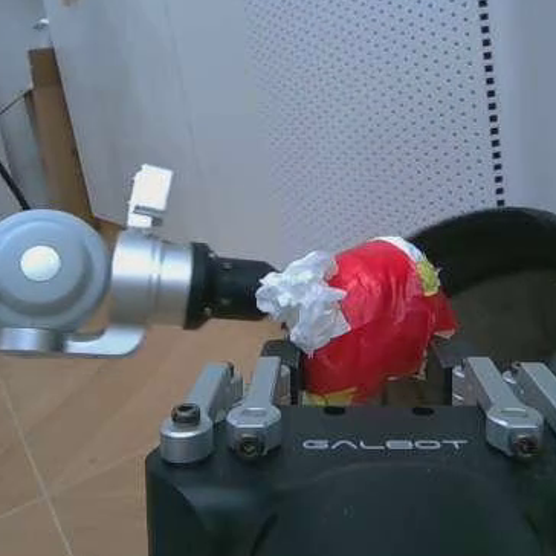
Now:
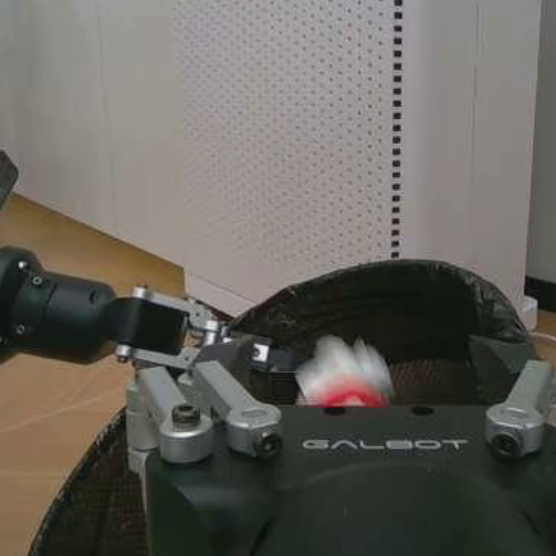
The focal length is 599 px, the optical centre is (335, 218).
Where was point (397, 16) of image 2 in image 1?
[482, 6]
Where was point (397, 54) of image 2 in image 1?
[486, 43]
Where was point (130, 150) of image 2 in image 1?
[218, 170]
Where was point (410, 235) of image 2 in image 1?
hidden
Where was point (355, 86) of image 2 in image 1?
[444, 81]
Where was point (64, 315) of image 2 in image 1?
moved
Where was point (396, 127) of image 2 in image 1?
[492, 117]
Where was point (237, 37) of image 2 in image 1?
[315, 47]
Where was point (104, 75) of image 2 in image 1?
[186, 101]
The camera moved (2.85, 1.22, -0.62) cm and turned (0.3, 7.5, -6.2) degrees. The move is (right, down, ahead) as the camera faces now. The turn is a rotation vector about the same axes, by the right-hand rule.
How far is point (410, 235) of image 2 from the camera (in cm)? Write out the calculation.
Same point in image 1: hidden, so can't triangulate
Depth ≈ 71.5 cm
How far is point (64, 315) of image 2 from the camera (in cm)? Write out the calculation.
Same point in image 1: it moved, so can't triangulate
Depth ≈ 32.9 cm
